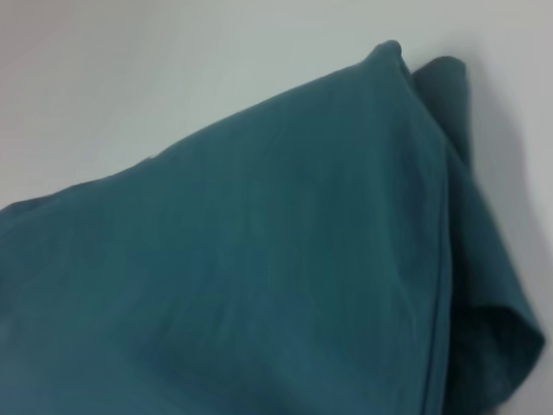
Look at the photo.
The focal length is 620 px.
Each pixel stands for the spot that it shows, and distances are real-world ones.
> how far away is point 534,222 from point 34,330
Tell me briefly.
Looks like 29.3 cm.
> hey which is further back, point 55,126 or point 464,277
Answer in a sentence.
The farther one is point 55,126.
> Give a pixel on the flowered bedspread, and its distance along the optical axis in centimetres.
I can't find the flowered bedspread in this picture.
